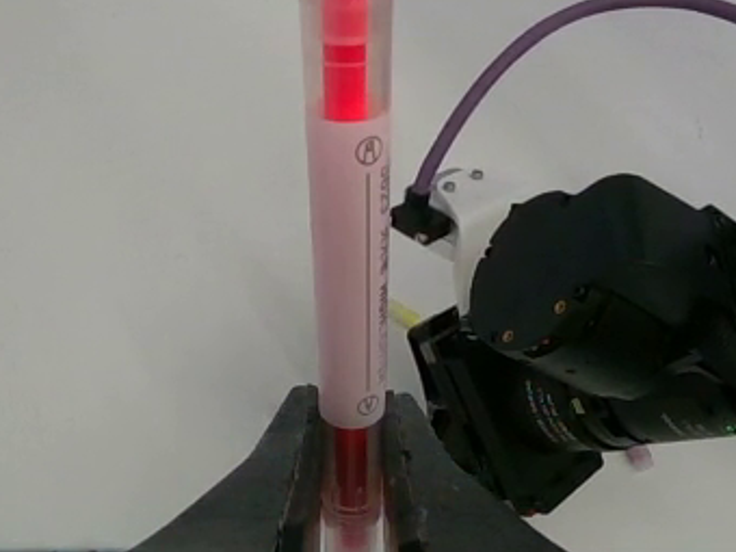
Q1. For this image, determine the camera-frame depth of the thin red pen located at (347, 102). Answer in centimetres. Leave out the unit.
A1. 9.0

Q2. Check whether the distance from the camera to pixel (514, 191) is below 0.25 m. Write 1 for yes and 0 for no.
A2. 0

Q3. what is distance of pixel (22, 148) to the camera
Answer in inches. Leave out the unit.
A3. 21.4

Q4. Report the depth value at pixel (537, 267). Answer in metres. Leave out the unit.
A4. 0.267

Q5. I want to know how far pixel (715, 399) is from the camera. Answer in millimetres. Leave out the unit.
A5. 282

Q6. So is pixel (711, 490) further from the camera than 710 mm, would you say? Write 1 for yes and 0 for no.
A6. 0

